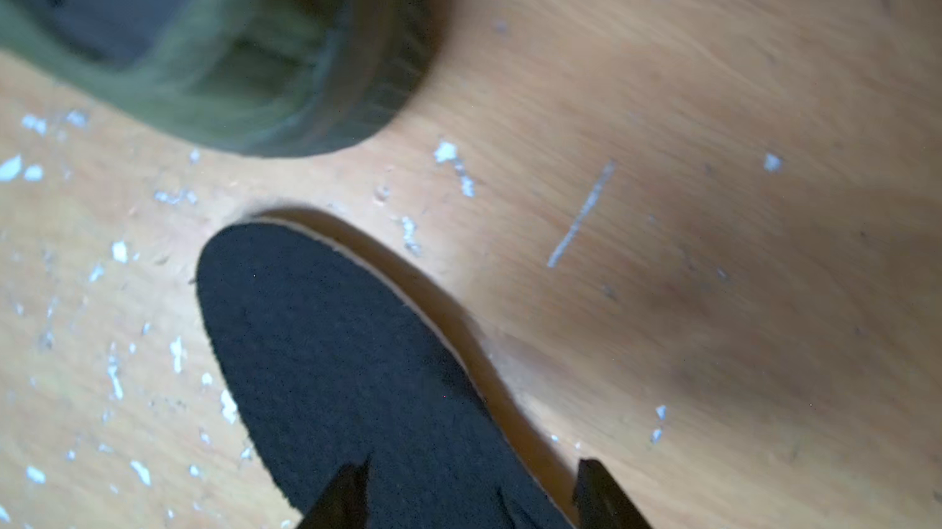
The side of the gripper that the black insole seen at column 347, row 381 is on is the left.
